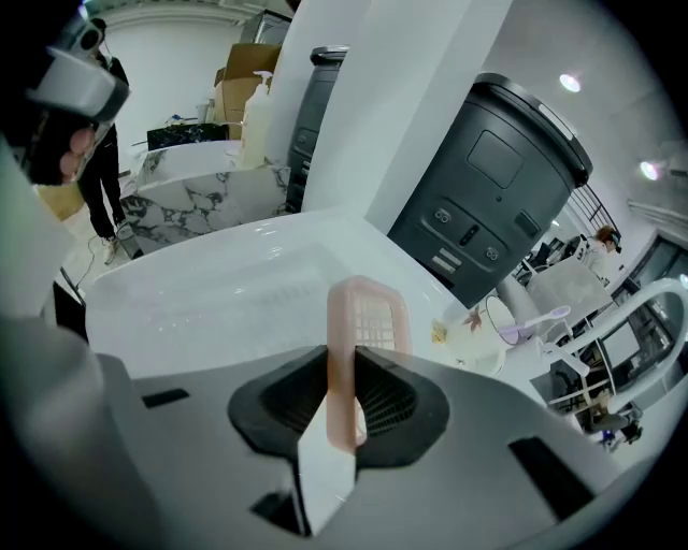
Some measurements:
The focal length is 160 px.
(1) Between the pink plastic soap dish at [371, 317] and the spot at pixel [254, 297], which is at greater depth?
Solution: spot at pixel [254, 297]
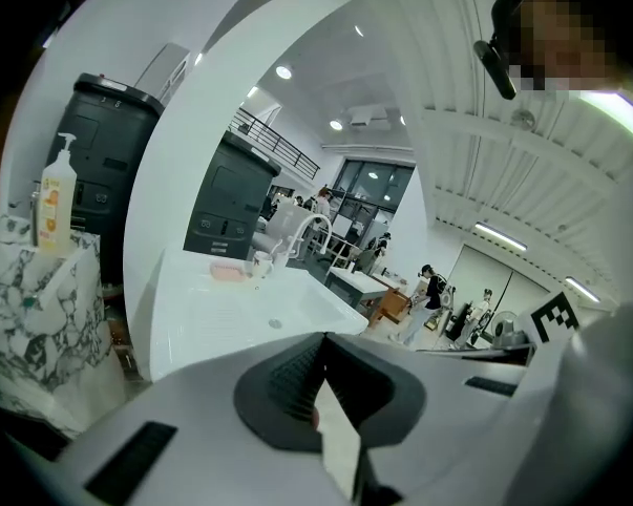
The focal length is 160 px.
(2) Between the spot at pixel [395, 298] and the spot at pixel [429, 257], which is at greater depth?
Solution: spot at pixel [429, 257]
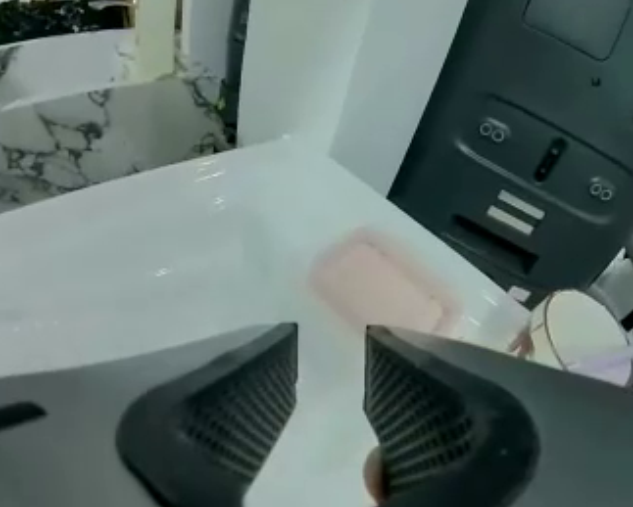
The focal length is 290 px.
(3) Between the round cup at [579, 331] and the tall dark grey machine at [592, 67], which is at greater depth?
Solution: tall dark grey machine
